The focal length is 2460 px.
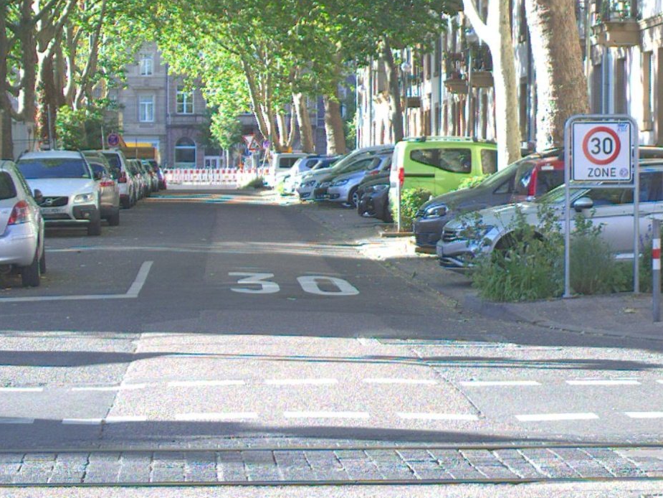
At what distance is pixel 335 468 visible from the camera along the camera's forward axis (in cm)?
1268

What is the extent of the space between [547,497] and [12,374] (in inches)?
294

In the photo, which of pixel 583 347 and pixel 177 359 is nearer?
pixel 177 359

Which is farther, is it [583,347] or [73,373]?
[583,347]

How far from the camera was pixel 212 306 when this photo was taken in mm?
24748

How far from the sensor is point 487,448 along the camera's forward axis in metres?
13.5

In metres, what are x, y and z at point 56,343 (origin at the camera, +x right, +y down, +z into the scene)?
(-2.31, 0.79, 20.74)

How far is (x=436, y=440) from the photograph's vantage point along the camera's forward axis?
46.0ft

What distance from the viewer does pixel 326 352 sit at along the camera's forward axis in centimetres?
1978

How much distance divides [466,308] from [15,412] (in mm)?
10610

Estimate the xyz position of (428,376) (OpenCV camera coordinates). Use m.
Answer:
(0.70, 0.91, 17.73)

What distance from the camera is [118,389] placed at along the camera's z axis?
55.6 feet

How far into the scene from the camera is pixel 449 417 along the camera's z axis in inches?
594

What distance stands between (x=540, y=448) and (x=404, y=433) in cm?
99

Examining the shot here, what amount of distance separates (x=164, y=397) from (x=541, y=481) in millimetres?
4639

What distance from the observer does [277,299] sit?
26021 millimetres

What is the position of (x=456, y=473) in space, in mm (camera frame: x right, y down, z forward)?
(642, 1138, 12578)

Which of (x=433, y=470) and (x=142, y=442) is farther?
(x=142, y=442)

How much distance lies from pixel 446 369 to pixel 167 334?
12.9 feet

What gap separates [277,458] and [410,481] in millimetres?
1189

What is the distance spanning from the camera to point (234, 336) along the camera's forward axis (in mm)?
21322

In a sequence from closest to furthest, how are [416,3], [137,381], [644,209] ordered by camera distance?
1. [137,381]
2. [644,209]
3. [416,3]

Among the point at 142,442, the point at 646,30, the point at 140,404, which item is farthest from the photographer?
the point at 646,30
